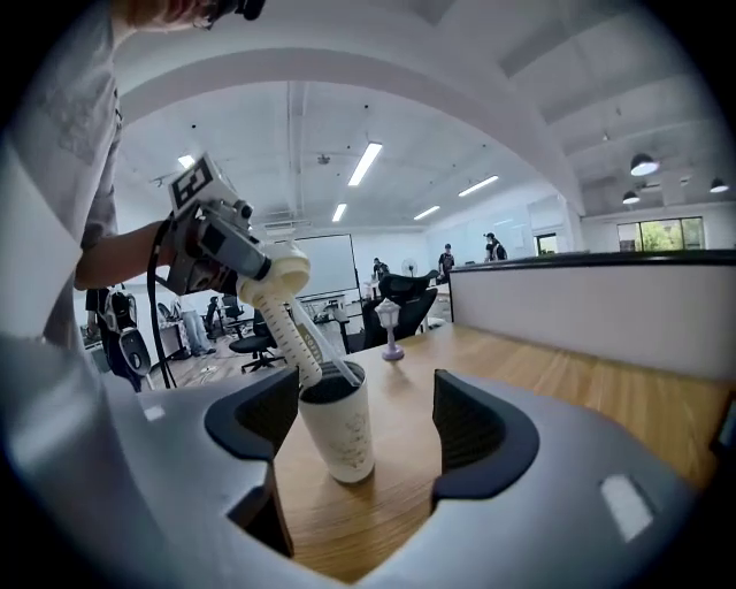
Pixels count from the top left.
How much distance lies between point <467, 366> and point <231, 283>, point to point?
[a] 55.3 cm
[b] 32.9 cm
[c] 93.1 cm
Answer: [a]
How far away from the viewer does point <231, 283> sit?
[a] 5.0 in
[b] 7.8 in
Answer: [b]
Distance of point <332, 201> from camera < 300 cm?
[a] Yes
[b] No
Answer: [b]
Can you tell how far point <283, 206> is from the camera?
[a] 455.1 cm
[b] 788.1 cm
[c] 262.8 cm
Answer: [a]
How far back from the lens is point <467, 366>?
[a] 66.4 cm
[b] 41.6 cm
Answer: [b]
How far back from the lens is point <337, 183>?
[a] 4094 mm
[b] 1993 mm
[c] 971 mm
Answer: [a]
